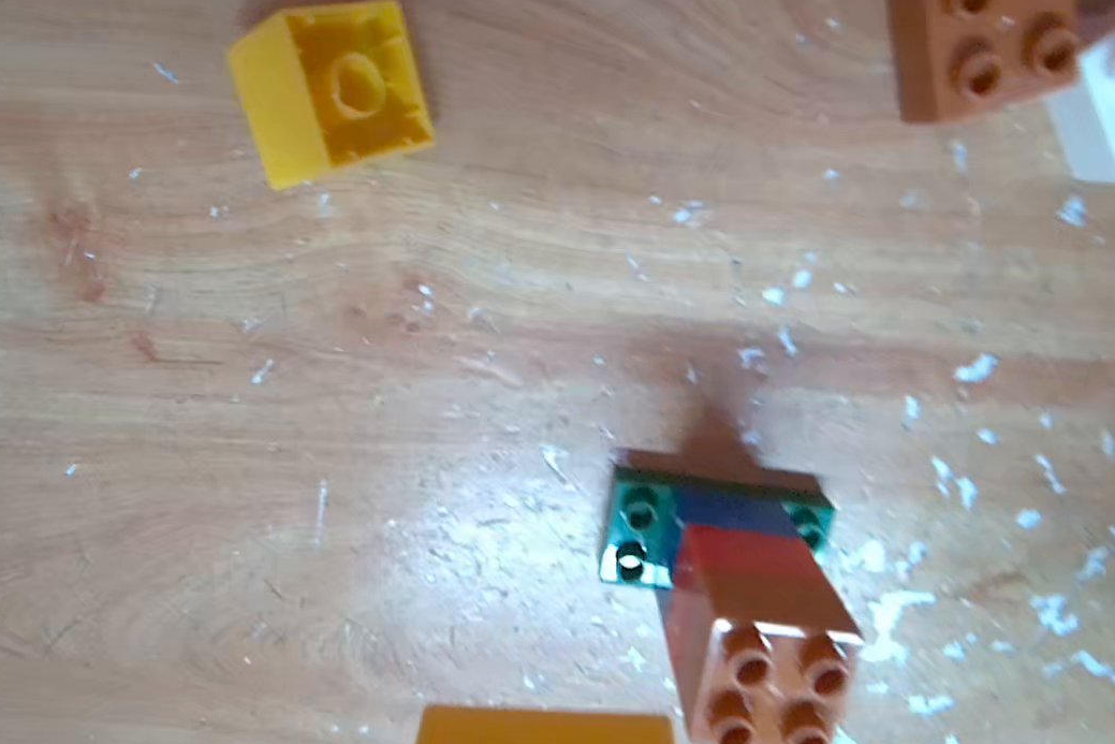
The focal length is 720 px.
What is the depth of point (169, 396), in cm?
20.9
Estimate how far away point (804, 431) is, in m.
0.210
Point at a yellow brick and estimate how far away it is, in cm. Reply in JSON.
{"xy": [324, 73], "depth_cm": 16.3}
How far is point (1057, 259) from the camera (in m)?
0.195
